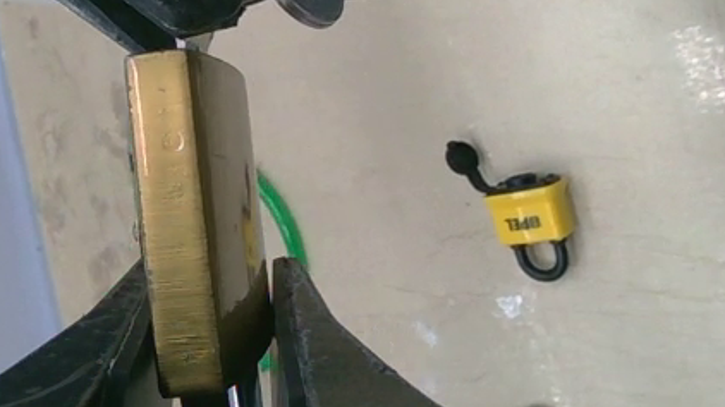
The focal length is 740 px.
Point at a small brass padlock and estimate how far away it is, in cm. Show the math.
Position in the image: (528, 201)
Endpoints: (491, 219), (555, 175)
Size in the image = sqrt((555 - 491)**2 + (219 - 175)**2) = 78 px
Real size ~ 4.7 cm
Depth = focal length * real size / size in the image = 740 * 4.7 / 78 = 44.6 cm
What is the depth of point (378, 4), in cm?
53.6
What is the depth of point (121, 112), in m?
0.73
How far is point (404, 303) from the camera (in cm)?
54.3
